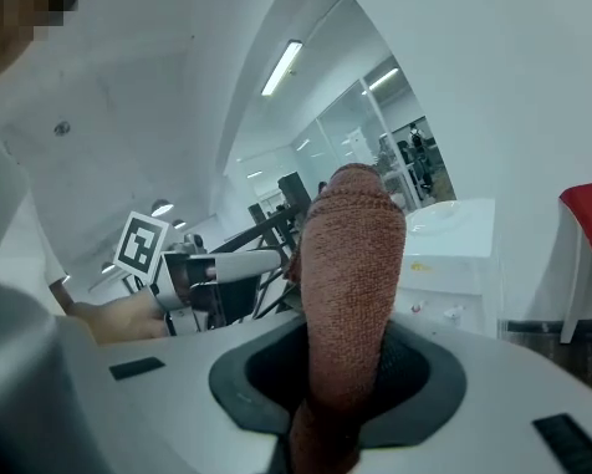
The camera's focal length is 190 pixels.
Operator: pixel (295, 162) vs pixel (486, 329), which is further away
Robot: pixel (295, 162)
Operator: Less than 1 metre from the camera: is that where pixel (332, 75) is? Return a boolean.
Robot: false
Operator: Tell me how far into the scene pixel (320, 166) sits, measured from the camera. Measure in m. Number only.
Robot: 4.15
